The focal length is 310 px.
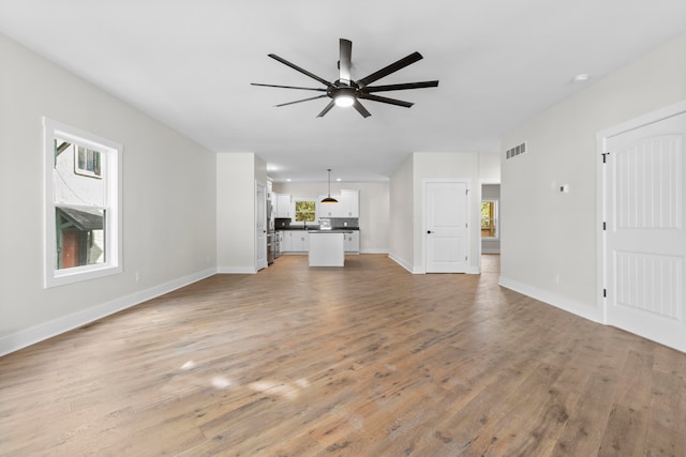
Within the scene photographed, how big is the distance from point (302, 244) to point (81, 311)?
8.27 metres

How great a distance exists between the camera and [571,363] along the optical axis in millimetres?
2393

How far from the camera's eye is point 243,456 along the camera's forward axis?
1.41m

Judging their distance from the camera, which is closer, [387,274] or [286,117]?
[286,117]

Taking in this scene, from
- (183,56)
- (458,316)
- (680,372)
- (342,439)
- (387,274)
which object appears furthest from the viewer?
(387,274)

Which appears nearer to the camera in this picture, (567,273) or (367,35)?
(367,35)

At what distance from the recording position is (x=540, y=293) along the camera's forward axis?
14.5ft

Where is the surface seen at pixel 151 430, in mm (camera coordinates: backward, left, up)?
(-1605, 995, -1054)

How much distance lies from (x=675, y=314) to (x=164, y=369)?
4276mm

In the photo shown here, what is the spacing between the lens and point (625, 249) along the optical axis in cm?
318

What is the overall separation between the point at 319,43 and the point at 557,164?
347cm

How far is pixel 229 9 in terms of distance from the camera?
233 centimetres

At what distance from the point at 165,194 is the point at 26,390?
3479mm

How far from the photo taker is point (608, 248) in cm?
338

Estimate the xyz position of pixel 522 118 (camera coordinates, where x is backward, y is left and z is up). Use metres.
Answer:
(-4.73, -2.75, 1.69)

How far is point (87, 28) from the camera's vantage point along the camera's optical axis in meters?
2.56

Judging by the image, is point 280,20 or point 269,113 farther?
point 269,113

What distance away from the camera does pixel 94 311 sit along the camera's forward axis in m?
3.55

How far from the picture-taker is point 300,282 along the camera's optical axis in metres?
5.98

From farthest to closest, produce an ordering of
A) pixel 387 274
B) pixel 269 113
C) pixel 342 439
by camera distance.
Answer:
pixel 387 274 → pixel 269 113 → pixel 342 439

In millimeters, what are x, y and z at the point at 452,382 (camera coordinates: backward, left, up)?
(-2092, -745, -1046)

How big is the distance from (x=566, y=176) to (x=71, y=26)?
541 centimetres

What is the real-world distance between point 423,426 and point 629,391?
57.8 inches
